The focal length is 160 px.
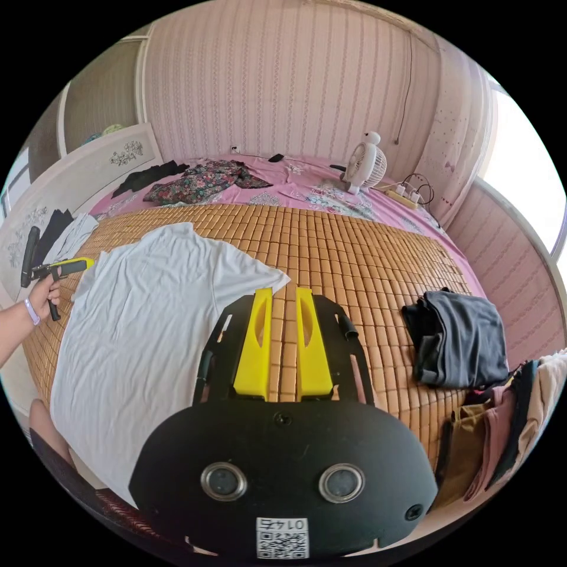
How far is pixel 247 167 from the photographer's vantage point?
0.768m

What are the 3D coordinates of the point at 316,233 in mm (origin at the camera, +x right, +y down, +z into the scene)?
(87, -142, 408)

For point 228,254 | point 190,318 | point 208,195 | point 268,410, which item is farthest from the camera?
point 208,195

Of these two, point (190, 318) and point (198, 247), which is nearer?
point (190, 318)

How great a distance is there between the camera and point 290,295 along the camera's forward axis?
29.0cm

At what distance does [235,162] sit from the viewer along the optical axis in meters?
0.796

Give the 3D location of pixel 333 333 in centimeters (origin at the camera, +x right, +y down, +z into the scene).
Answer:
(2.5, 2.3, 7.9)

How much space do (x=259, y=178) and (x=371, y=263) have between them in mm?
631

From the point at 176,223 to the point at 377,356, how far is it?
1.826 feet

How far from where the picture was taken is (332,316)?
8.8cm

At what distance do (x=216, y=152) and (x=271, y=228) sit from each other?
55.20 inches

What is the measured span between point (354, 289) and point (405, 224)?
1.570 ft

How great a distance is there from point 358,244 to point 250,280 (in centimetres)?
29.0

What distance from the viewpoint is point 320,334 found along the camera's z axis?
79 mm

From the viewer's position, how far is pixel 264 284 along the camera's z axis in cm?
29.8

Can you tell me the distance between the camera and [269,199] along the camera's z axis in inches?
20.46

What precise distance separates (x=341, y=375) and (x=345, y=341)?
0.062 feet

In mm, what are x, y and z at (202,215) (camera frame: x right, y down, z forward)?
(-245, -220, 437)

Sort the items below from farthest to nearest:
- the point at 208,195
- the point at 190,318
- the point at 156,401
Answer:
the point at 208,195
the point at 190,318
the point at 156,401

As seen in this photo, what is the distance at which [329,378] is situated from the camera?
0.060 meters

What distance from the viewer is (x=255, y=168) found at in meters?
0.753

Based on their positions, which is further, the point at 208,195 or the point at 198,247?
the point at 208,195

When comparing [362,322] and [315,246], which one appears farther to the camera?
[315,246]
